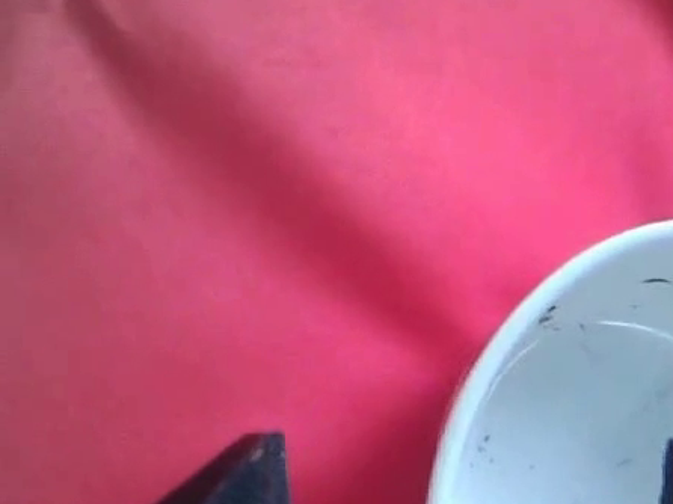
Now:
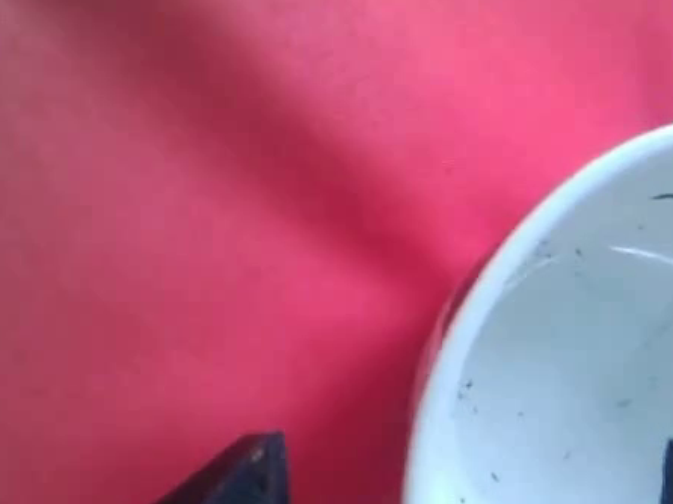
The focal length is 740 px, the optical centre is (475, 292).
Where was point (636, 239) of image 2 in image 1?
[631, 315]
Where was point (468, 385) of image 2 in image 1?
[486, 439]
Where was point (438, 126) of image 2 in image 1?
[462, 220]
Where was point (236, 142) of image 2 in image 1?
[298, 235]
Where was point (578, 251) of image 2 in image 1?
[581, 325]
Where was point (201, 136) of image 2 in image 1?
[272, 231]
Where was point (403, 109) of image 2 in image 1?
[433, 207]
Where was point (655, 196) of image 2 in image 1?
[644, 280]
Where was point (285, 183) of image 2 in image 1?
[336, 267]
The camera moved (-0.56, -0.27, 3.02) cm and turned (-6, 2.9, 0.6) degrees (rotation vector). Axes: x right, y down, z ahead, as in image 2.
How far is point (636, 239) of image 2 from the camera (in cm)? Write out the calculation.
Match in image 1: (631, 315)
Lens distortion: small
With the camera's turn undone = (631, 315) rotated by (6, -2.9, -0.6) degrees = (592, 236)
Parallax in x = 592 − 636 = -44 px
Pixels from centre = 592 − 475 = 117 px
Depth = (focal length × move right − pixels from centre × move ahead) ÷ parallax = (740 × (-0.56) − 117 × 3.02) ÷ (-44) = (-414.4 − 353.34) ÷ (-44) = -767.74 ÷ (-44) = 17.4 cm
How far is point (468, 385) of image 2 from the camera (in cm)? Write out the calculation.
Match in image 1: (486, 439)
Lens distortion: small
With the camera's turn undone = (486, 439) rotated by (6, -2.9, -0.6) degrees = (450, 360)
Parallax in y = 360 − 385 = -25 px
Pixels from centre = 360 − 292 = 68 px
Depth = (focal length × move down − pixels from centre × move ahead) ÷ parallax = (740 × (-0.27) − 68 × 3.02) ÷ (-25) = (-199.8 − 205.36) ÷ (-25) = -405.16 ÷ (-25) = 16.2 cm
